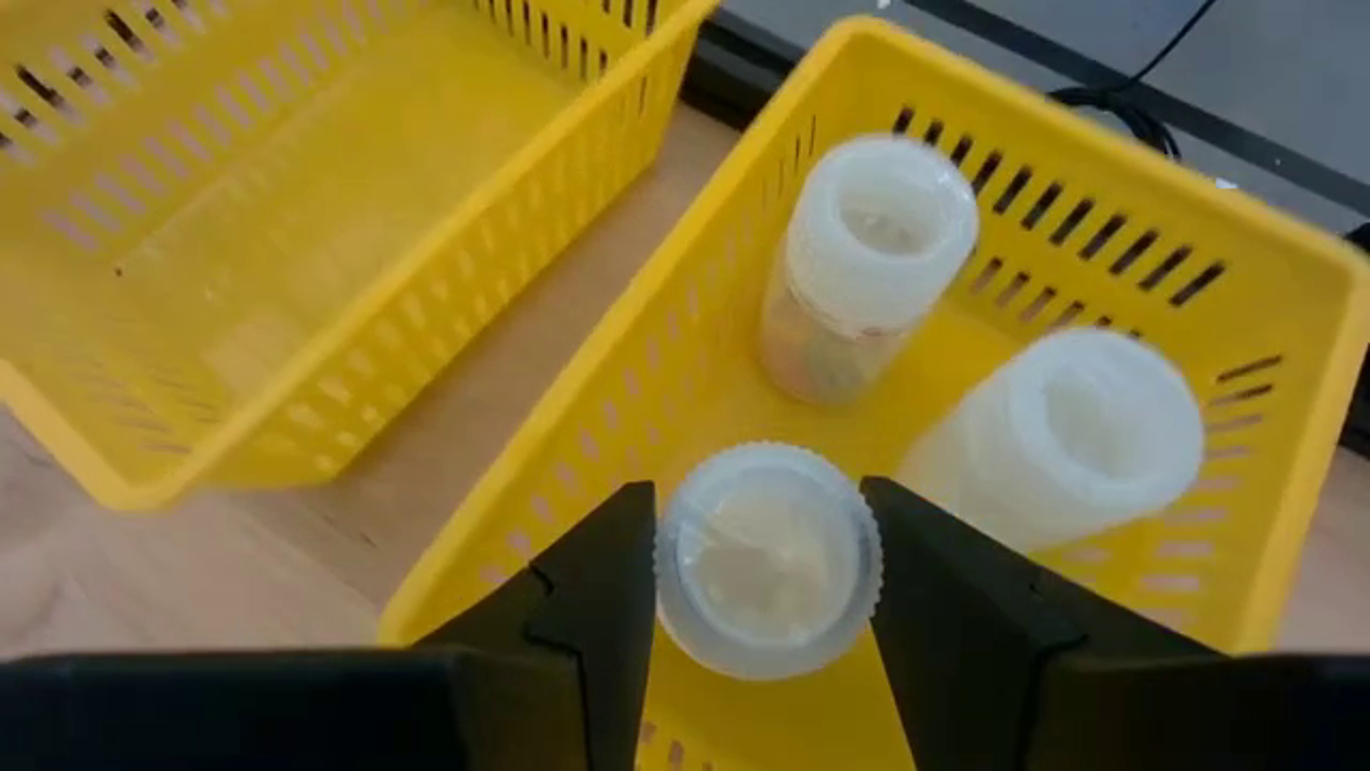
How far from the camera would you say the small white bottle at (765,534) is?
1. 40.7 cm
2. 18.6 cm
3. 8.5 cm
4. 89.1 cm
Answer: 3.
Width across the small white bottle at (765,534), please.
1. 2.9 cm
2. 1.7 cm
Answer: 1.
